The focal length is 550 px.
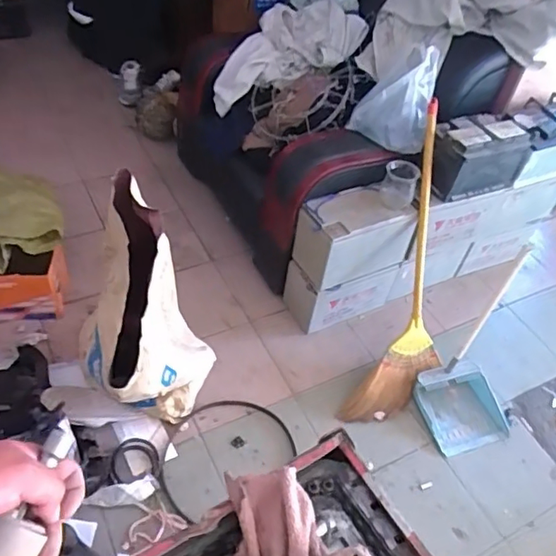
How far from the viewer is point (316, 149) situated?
161.9 centimetres

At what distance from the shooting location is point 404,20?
1.766 m

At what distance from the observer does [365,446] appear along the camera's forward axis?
1562mm

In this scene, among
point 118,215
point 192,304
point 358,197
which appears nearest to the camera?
point 118,215

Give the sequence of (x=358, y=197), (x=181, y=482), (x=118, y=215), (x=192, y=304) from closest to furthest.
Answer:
(x=118, y=215) → (x=181, y=482) → (x=358, y=197) → (x=192, y=304)

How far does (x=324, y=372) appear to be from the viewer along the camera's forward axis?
1862 millimetres

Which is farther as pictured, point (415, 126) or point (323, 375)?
point (323, 375)

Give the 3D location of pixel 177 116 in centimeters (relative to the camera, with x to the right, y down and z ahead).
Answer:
(-43.4, -69.7, 239.6)

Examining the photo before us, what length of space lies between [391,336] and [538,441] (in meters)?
0.525

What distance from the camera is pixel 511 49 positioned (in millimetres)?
1645

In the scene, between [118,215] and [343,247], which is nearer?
[118,215]

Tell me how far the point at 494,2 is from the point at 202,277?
4.040ft

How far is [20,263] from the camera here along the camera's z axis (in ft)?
5.375

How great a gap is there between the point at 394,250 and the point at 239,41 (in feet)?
3.064

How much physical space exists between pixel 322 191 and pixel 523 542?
107.8 cm

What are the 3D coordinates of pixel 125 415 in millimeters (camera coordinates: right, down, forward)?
(-411, 371, 1500)

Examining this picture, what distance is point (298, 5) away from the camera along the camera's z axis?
2085 millimetres

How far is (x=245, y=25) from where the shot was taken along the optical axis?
2.148 m

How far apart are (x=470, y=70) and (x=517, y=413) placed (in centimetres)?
105.7

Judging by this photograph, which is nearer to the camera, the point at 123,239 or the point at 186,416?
the point at 123,239

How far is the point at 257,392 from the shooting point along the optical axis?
1.718 m

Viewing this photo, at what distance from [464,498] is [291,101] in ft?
4.247

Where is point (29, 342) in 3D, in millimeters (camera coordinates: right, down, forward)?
(-734, 190, 1636)
